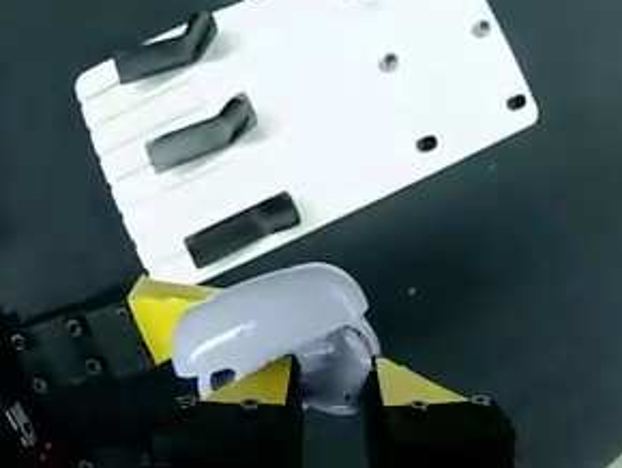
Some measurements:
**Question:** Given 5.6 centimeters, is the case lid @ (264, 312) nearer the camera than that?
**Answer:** Nope.

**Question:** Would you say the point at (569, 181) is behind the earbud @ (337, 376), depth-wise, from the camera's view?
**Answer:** Yep.

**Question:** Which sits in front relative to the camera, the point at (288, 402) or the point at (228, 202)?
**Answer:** The point at (288, 402).

